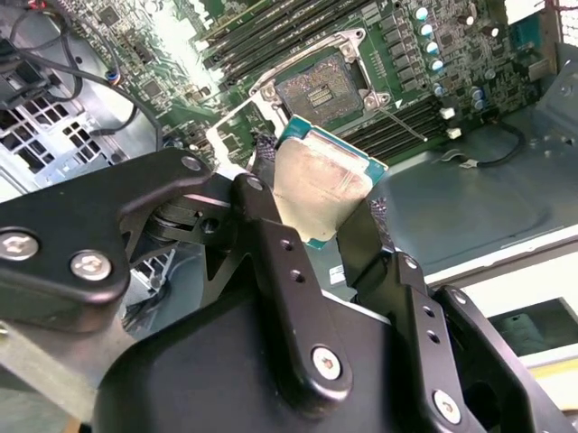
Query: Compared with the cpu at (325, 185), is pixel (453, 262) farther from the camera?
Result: Yes
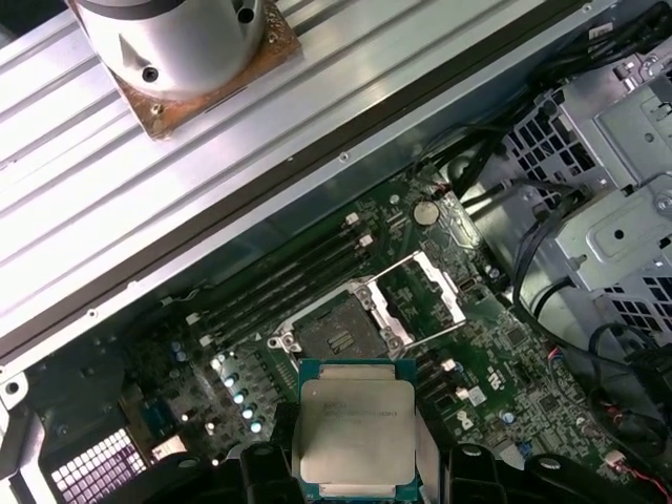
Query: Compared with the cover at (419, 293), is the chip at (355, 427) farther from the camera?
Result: No
